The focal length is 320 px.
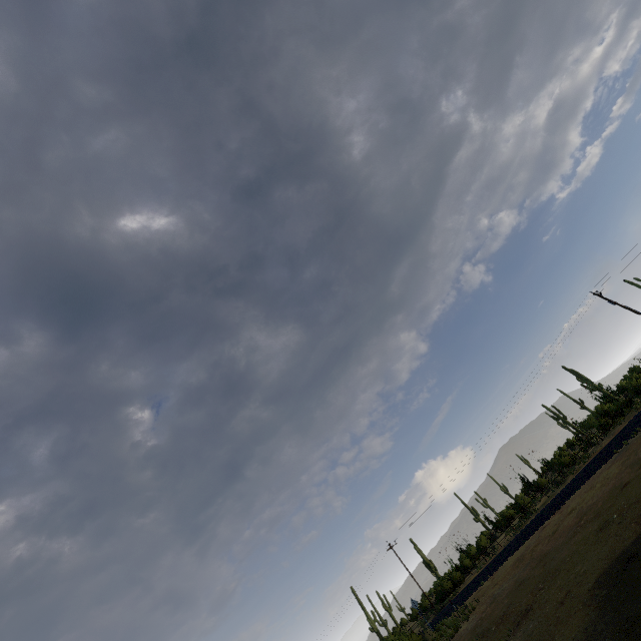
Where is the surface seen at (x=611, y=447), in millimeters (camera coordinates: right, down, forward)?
(20780, 9049, 22891)

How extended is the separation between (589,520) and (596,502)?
1.87 m

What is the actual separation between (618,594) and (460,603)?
82.0 ft

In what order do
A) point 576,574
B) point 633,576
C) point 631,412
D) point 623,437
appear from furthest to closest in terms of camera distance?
point 631,412 → point 623,437 → point 576,574 → point 633,576

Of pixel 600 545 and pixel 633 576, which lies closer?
pixel 633 576

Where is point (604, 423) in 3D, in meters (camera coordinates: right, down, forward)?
(25.87, 9.35, 29.20)

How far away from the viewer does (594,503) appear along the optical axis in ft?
52.0

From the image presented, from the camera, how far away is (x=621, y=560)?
9.16 m

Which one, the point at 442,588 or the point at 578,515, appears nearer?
the point at 578,515

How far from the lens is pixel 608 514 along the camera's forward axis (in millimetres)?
12961

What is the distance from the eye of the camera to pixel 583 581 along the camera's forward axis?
10.2m

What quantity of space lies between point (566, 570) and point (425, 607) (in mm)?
49460

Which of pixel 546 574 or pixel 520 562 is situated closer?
pixel 546 574

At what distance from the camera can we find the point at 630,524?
1042cm

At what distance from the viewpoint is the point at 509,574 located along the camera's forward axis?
19.6 meters

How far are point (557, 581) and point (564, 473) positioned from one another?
25628 millimetres

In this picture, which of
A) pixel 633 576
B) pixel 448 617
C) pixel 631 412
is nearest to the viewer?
pixel 633 576

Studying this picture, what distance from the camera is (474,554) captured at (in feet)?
144

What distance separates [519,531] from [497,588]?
15.6 meters

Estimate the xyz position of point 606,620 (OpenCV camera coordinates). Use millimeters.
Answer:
(6569, 6892, 7363)

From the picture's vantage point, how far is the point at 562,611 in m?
9.93

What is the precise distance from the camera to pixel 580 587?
33.2 feet

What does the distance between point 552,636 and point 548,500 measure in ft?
89.8
